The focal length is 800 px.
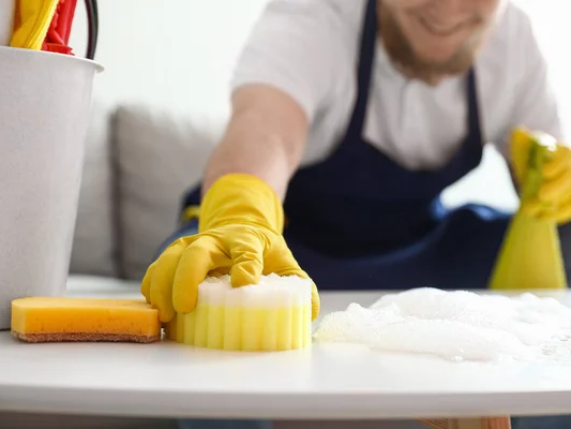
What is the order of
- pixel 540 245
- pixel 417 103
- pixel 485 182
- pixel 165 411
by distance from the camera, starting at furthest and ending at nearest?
pixel 485 182, pixel 417 103, pixel 540 245, pixel 165 411

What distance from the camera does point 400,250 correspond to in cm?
157

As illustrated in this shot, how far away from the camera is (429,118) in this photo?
5.21ft

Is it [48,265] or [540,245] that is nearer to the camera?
[48,265]

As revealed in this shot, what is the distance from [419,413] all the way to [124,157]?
1.74 meters

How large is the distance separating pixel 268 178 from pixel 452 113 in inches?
24.8

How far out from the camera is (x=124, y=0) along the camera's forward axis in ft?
7.71

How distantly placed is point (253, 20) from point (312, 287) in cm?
194

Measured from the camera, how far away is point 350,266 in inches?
57.3

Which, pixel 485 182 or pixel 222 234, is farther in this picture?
pixel 485 182

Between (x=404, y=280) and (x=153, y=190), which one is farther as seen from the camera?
(x=153, y=190)

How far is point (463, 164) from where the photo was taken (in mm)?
1594

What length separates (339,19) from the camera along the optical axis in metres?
1.51

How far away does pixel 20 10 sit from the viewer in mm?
630

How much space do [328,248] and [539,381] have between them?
1119 mm

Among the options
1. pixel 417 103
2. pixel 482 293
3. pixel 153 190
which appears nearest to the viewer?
pixel 482 293

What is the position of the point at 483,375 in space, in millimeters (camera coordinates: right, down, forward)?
(120, 98, 484)

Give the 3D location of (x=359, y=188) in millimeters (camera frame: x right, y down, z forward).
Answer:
(145, -52, 1569)

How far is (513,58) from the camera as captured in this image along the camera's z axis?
1632 millimetres

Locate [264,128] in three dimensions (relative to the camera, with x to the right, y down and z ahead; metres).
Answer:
(-0.03, -0.13, 1.18)

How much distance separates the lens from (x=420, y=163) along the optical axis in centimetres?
159

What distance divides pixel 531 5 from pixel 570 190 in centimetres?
144

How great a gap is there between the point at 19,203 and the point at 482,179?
2.13m
